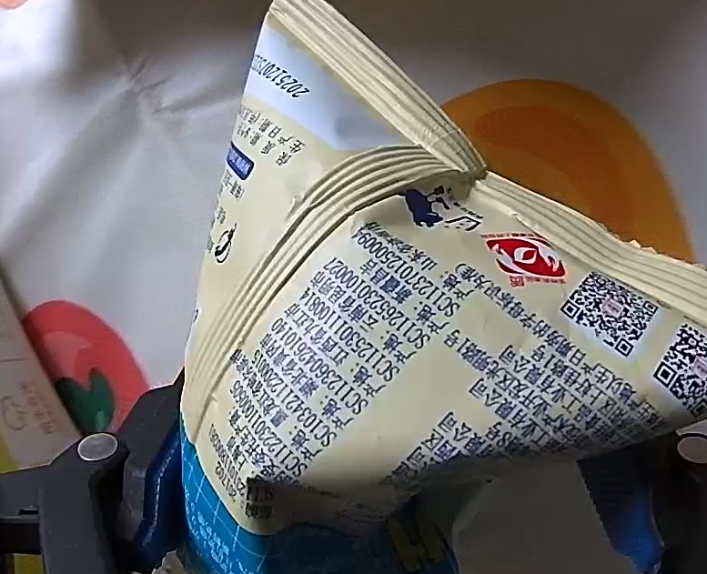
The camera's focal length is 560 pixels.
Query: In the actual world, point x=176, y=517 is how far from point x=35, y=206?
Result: 120 millimeters
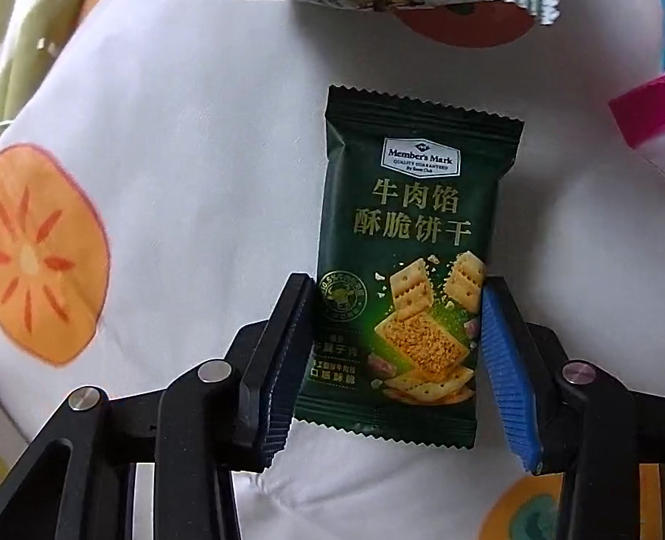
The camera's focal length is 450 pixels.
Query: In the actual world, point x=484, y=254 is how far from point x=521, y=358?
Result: 35 millimeters
